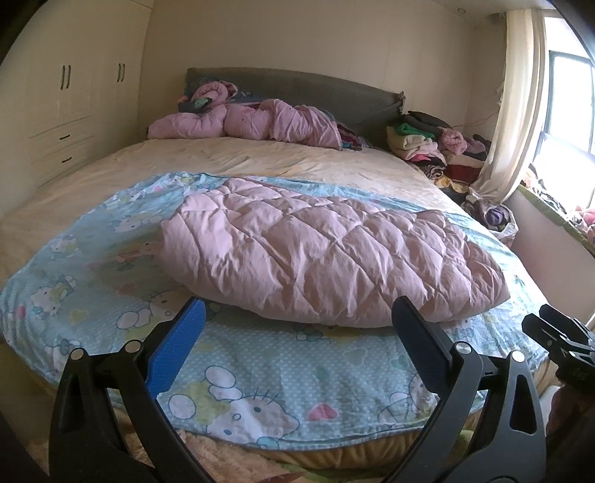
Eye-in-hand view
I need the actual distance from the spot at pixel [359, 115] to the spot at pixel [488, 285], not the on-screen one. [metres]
About 2.001 m, straight-line.

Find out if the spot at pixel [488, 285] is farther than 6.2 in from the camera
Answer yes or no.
yes

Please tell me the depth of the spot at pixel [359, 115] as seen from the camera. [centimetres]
Approximately 185.6 cm.

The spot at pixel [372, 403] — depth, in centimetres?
I'd say 19.7 cm.

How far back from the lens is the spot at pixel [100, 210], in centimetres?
Maybe 43.4 cm.

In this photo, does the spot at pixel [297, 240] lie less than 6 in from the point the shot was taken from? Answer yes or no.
no

